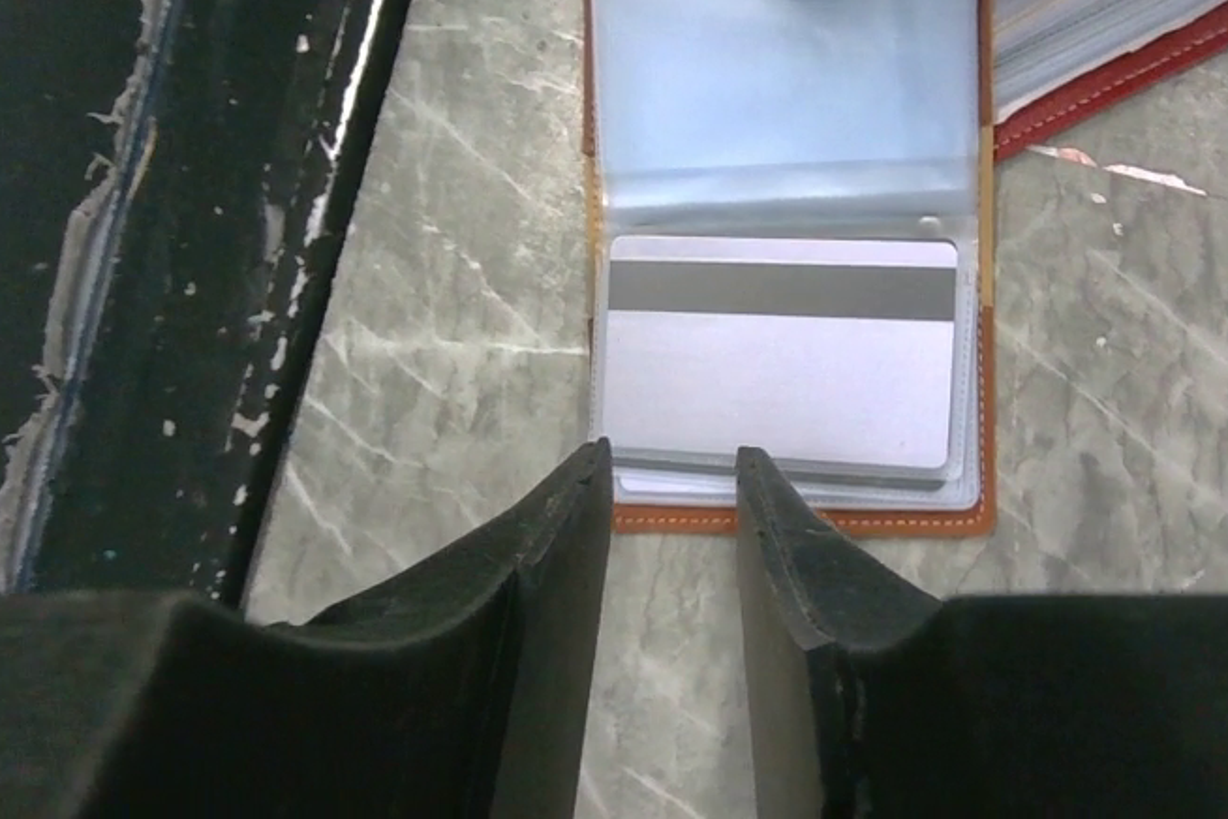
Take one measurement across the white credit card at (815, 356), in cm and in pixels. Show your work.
Actual span ≈ 8.9 cm
Opposite edges: (597, 351), (952, 360)
Span in pixels = √((952 − 597)² + (360 − 351)²) = 355 px
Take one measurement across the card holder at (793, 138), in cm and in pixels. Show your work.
Actual span ≈ 10.3 cm
Opposite edges: (590, 227), (992, 225)
Span in pixels = √((992 − 590)² + (227 − 225)²) = 402 px
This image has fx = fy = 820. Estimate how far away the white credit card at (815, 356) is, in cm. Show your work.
Depth = focal length × actual span / span in pixels = 820 × 8.9 / 355 = 20.6 cm
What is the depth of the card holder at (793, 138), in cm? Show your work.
Depth = focal length × actual span / span in pixels = 820 × 10.3 / 402 = 21.0 cm
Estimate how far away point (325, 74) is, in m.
0.23
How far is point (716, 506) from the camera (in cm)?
21.0
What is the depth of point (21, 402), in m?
0.24
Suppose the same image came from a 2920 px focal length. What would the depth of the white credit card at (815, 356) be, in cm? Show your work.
Depth = focal length × actual span / span in pixels = 2920 × 8.9 / 355 = 73.2 cm
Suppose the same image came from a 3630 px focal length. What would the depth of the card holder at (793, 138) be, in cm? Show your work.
Depth = focal length × actual span / span in pixels = 3630 × 10.3 / 402 = 93.0 cm
